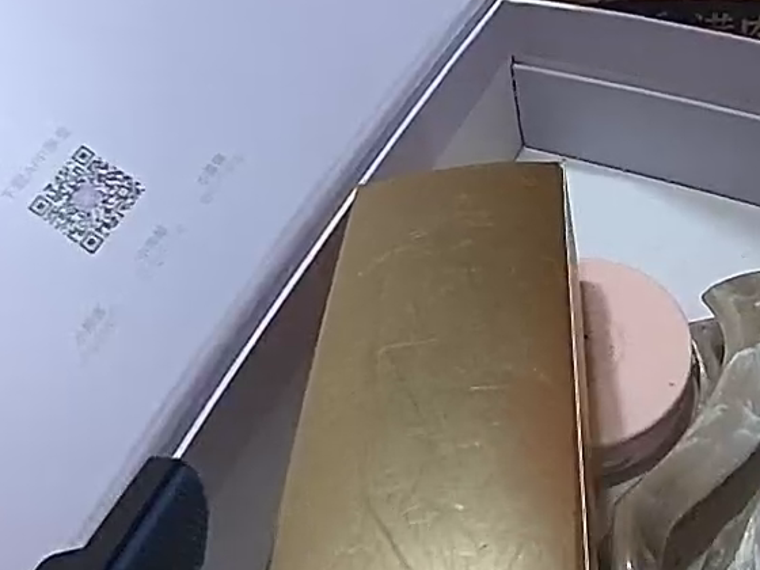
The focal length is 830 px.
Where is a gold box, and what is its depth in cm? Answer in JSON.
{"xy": [428, 569], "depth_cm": 10.3}
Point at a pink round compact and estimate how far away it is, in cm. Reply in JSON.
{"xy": [639, 361], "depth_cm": 17.9}
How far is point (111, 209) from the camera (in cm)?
15.7
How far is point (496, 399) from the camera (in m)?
0.12
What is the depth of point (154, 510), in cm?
9.5
